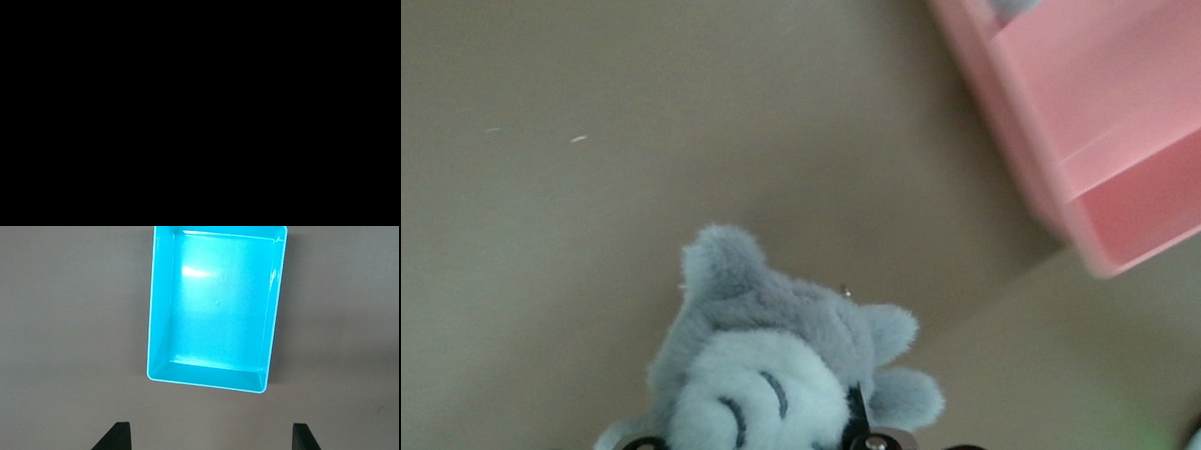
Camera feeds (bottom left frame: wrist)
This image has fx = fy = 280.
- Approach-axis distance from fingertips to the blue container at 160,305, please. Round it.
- 16 in.
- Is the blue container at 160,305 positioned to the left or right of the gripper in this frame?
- Left.
